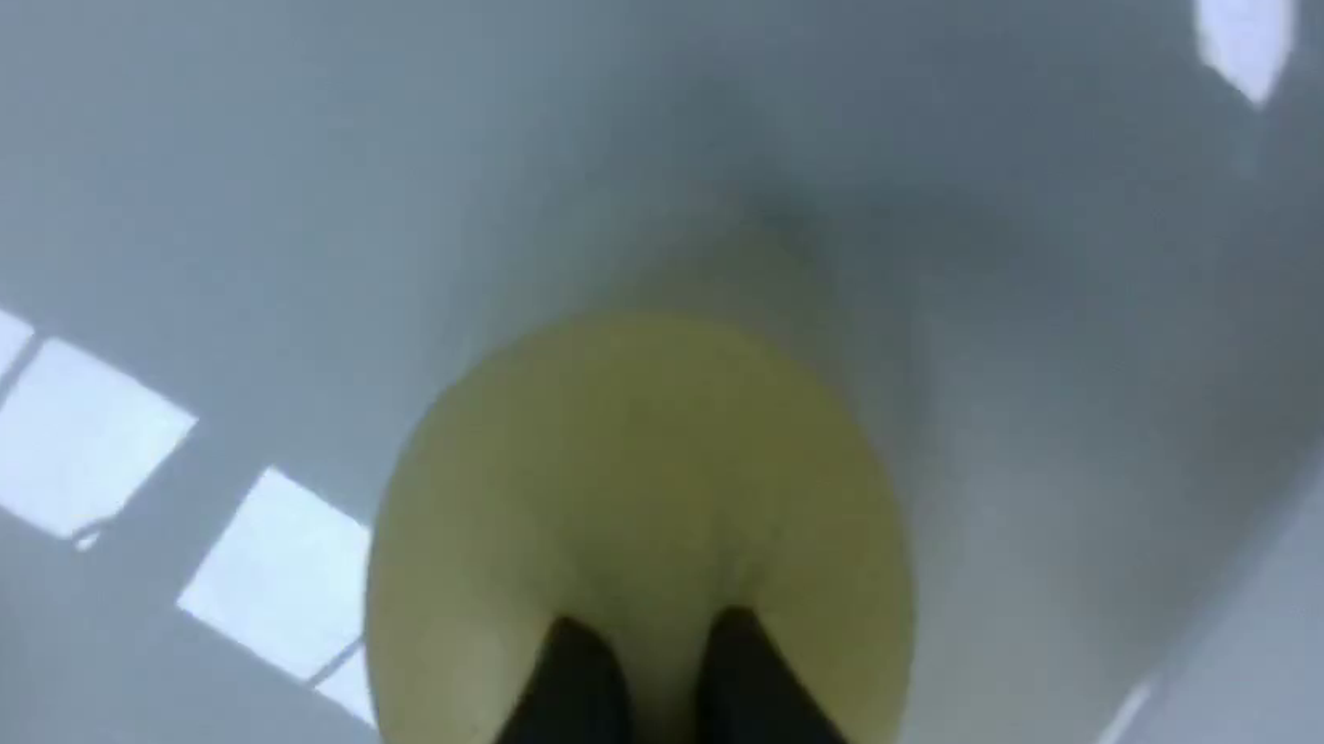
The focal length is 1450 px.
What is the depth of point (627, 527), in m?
0.120
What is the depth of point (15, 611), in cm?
16.9
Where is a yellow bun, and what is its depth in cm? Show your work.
Position in the image: (641, 479)
Endpoints: (368, 577), (907, 577)
Size in pixels = 907 - 368 = 539 px
Actual size ~ 5.0 cm
Depth = focal length * actual size / size in pixels = 1450 * 5.0 / 539 = 13.5 cm
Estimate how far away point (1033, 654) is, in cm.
16.0
